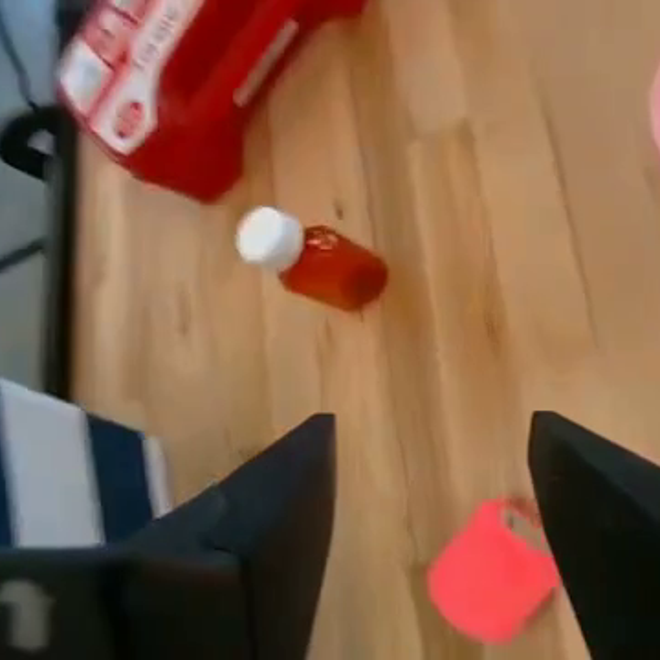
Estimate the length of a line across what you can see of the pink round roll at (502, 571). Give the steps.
True span ~ 5.3 cm
Endpoints: (457, 533), (544, 606)
Span in pixels = sqrt((544 - 457)**2 + (606 - 533)**2) = 114 px
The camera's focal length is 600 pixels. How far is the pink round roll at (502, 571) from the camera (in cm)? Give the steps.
Distance = focal length * true span / span in pixels = 600 * 5.3 / 114 = 27.9 cm
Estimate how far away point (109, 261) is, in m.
0.556
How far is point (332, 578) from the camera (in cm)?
37.2
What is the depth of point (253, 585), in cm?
5.8
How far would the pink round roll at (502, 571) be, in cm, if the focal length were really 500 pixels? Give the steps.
Distance = focal length * true span / span in pixels = 500 * 5.3 / 114 = 23.2 cm
